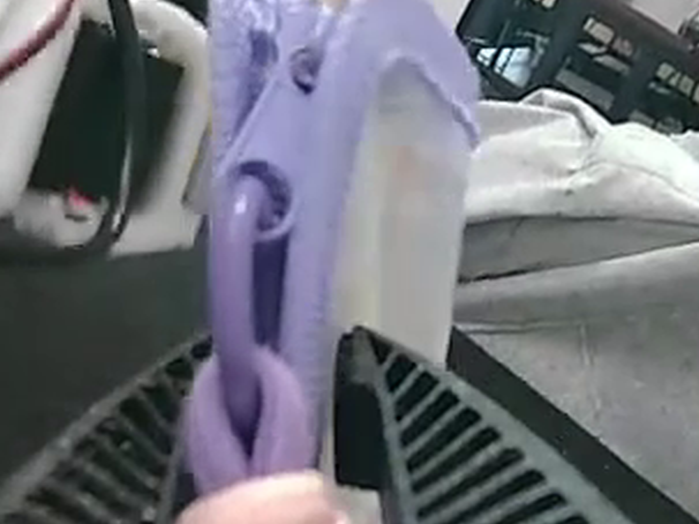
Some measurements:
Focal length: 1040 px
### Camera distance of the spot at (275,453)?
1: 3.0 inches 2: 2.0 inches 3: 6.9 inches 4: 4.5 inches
4

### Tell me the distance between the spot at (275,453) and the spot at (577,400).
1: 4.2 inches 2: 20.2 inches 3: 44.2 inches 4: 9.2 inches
2

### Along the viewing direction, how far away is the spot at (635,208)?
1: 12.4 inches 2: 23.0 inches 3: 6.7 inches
2

